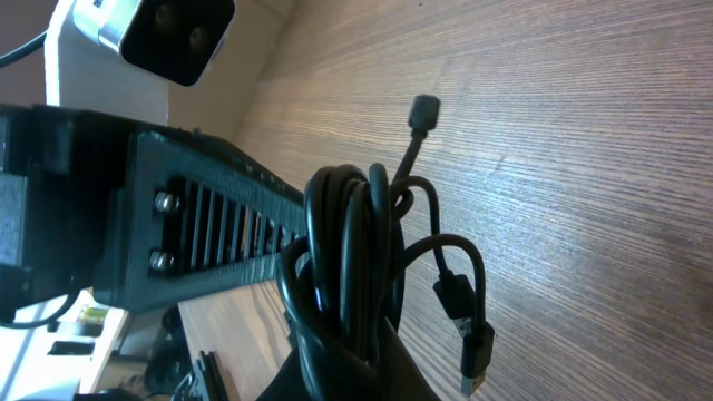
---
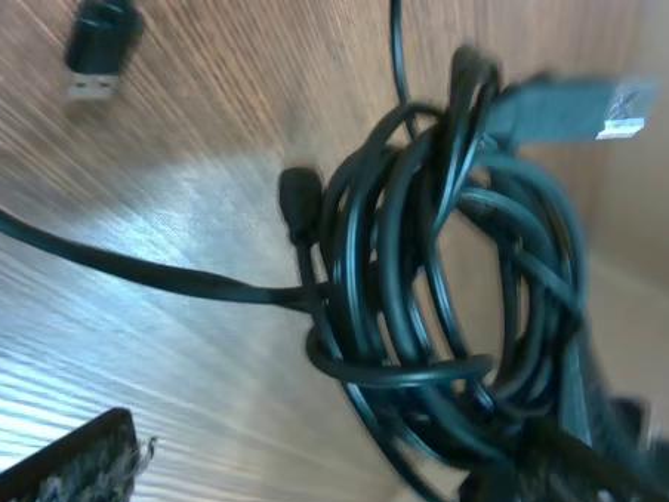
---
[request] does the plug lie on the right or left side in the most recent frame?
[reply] Left.
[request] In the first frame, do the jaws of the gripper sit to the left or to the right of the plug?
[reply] Left.
